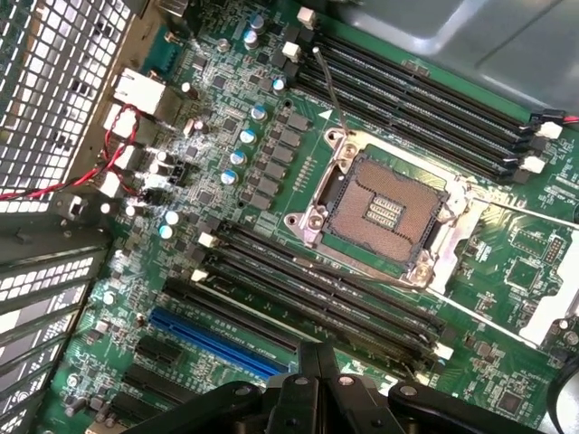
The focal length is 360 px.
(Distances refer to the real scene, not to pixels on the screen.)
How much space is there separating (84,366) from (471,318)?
24.4 centimetres

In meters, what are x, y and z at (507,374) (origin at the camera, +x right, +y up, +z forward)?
(0.134, -0.094, 0.215)

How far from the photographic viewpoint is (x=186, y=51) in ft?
0.702

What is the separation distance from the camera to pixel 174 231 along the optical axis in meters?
0.216

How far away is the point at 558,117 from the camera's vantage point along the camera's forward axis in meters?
0.194

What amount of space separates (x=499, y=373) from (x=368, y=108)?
18.0 centimetres

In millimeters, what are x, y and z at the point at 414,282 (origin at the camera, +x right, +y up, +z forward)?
(74, -36, 210)

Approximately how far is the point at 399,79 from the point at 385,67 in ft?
0.035

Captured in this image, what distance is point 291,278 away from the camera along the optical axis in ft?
0.699

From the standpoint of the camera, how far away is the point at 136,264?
0.727 feet

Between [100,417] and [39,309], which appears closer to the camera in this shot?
[39,309]

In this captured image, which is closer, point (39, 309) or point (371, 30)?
point (39, 309)

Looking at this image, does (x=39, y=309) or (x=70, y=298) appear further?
(x=70, y=298)

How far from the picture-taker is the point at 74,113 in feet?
0.560

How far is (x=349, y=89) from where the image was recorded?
207mm

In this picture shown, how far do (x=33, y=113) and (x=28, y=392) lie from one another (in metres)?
0.166

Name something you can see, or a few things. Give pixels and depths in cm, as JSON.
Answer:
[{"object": "bare CPU socket", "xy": [384, 212], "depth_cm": 21.3}, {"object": "perforated back panel", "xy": [64, 82], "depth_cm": 15.6}]

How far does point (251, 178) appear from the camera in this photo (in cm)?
21.5
